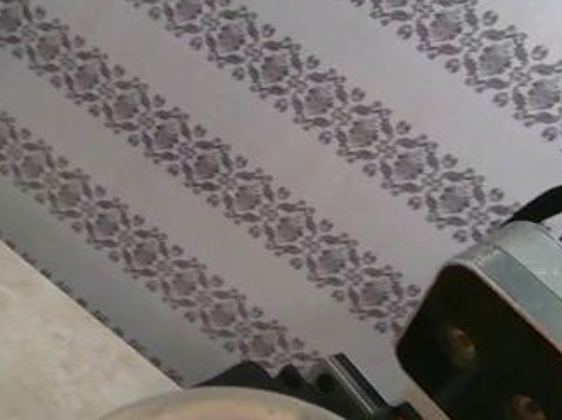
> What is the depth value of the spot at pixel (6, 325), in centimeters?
63.2cm
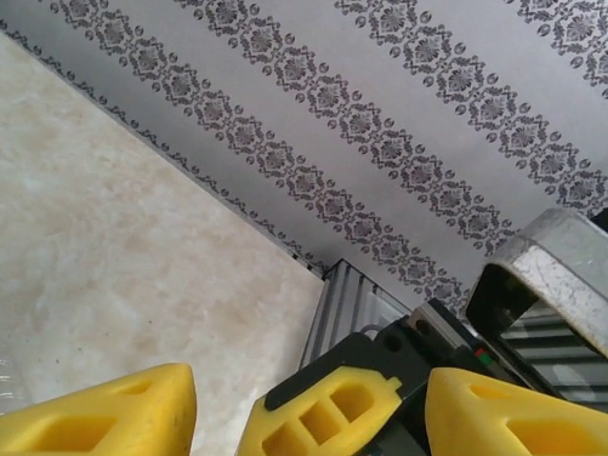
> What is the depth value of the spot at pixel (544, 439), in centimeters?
7.2cm
